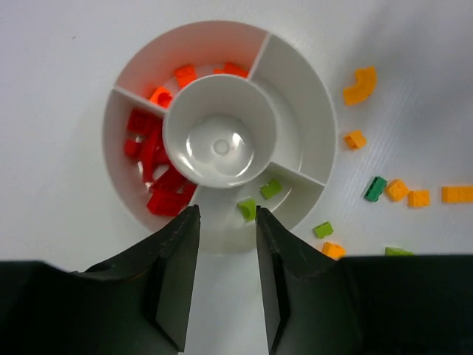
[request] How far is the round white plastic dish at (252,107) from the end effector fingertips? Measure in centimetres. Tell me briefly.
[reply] Right now, the round white plastic dish at (252,107) is 7.0 centimetres from the gripper tips.
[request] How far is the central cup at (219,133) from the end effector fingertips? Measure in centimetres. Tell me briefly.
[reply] Right now, the central cup at (219,133) is 11.2 centimetres from the gripper tips.
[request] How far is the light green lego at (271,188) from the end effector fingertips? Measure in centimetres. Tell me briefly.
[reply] Right now, the light green lego at (271,188) is 11.2 centimetres from the gripper tips.
